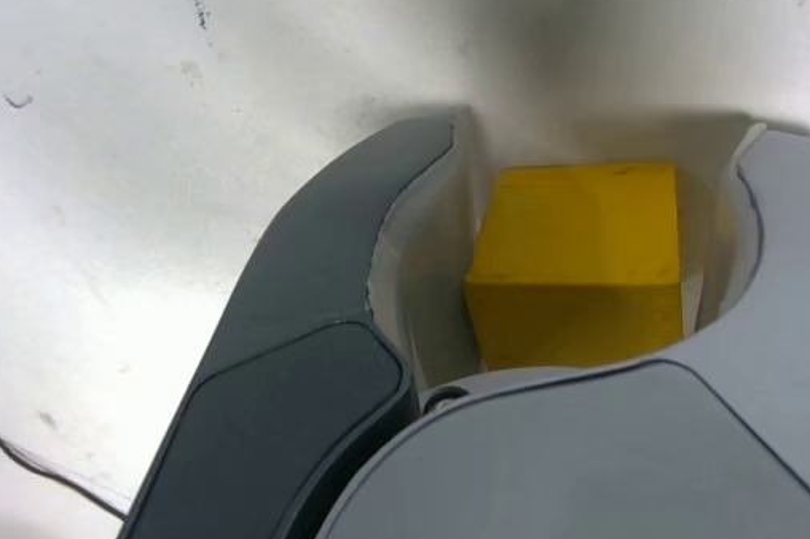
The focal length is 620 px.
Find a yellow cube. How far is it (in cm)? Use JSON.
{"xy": [584, 246], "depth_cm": 12.2}
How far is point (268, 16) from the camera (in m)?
0.142
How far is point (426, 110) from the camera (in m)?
0.146
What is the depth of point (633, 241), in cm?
12.1
